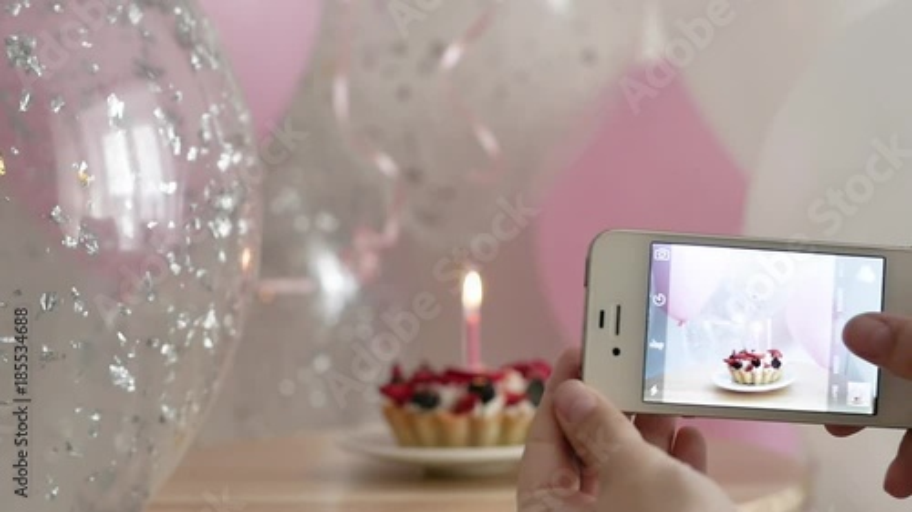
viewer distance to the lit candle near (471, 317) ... 1.48 m
